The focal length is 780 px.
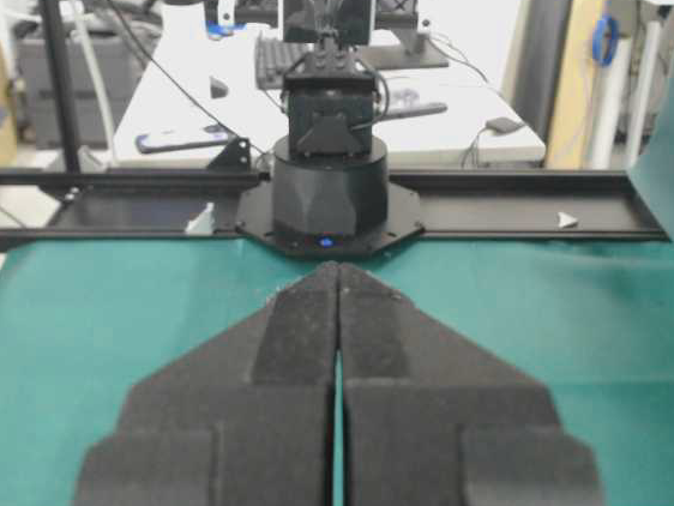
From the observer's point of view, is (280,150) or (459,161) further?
(459,161)

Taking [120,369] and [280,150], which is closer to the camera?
[120,369]

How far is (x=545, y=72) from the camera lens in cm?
203.7

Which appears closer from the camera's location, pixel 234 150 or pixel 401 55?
pixel 234 150

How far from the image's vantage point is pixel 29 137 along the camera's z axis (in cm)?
328.6

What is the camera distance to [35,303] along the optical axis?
0.709 m

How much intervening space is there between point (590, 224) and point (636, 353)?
24.8cm

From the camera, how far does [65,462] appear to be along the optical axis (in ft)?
1.747

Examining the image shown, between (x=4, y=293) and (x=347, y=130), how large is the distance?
0.359 metres

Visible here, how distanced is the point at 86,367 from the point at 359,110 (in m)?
0.346

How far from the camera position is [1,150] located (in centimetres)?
301.6

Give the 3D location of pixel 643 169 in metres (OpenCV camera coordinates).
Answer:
(0.343, -0.093, 0.874)

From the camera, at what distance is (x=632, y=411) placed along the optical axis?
23.19 inches

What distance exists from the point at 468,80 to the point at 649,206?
2.538 feet

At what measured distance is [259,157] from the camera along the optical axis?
101.2 cm

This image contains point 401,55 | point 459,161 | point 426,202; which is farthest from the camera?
point 401,55

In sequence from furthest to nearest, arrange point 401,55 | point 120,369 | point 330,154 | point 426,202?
1. point 401,55
2. point 426,202
3. point 330,154
4. point 120,369

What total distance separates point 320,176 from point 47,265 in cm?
28.5

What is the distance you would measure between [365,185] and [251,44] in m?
1.057

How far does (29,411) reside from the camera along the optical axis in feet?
1.894

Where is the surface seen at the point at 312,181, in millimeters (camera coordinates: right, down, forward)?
(-24, -71, 776)

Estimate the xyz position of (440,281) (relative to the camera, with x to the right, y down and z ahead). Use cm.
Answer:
(10.1, 2.8, 76.0)

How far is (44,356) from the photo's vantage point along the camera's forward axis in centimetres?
63.8
